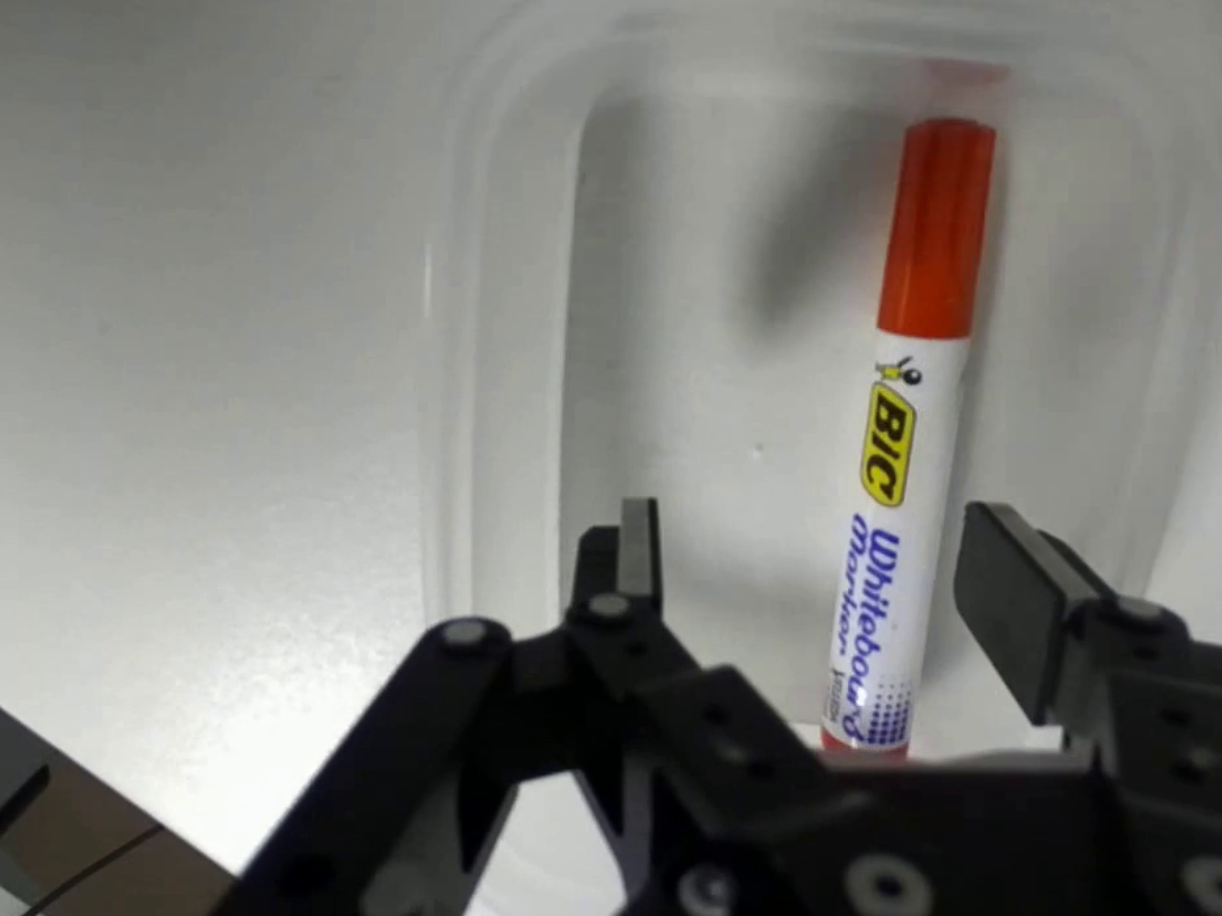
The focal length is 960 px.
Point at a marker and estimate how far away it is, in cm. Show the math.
Pixel: (895, 478)
Opposite edges: (855, 427), (954, 442)
Apparent span = √((954 - 855)² + (442 - 427)²) = 100 px
Actual span ≈ 1.9 cm
Depth = focal length × actual span / apparent span = 960 × 1.9 / 100 = 18.2 cm
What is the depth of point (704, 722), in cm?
9.7
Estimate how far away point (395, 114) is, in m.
0.183
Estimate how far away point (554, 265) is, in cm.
19.2
